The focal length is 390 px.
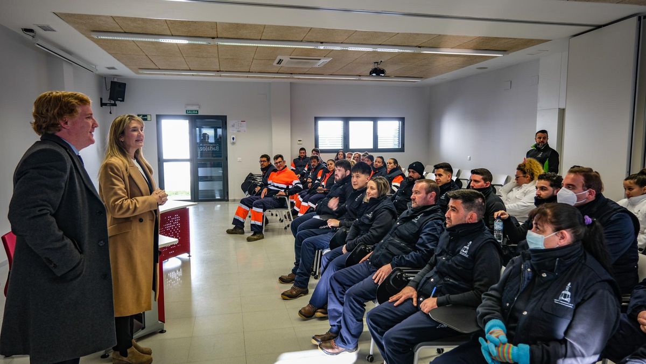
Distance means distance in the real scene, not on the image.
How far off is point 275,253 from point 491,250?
141 inches

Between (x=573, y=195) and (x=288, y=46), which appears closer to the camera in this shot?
(x=573, y=195)

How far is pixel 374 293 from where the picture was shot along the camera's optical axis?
2.68 m

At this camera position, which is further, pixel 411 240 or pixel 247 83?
pixel 247 83

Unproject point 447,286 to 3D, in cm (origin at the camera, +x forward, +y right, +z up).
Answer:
(226, 72, -60)

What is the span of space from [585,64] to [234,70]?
247 inches

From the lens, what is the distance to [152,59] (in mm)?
7094

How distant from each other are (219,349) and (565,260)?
7.50 ft

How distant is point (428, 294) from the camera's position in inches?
91.7

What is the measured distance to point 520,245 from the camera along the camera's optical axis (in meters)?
2.91

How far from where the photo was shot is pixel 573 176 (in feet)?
8.98

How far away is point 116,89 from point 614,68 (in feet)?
30.0

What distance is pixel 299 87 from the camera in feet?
33.6

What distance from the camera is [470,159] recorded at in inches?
368

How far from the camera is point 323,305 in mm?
3350

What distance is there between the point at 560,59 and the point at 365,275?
600 centimetres

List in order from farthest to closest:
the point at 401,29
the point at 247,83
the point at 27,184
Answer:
the point at 247,83 → the point at 401,29 → the point at 27,184

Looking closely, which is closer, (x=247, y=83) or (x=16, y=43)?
(x=16, y=43)

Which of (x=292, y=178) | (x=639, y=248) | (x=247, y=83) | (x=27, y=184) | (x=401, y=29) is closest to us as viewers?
(x=27, y=184)

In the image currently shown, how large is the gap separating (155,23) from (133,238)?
360 centimetres

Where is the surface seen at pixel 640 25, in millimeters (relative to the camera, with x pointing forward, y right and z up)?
(4672, 3788, 1864)

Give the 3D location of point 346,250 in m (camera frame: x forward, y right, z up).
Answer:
(3.48, 0.21, -0.61)

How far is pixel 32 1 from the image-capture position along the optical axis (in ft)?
13.3
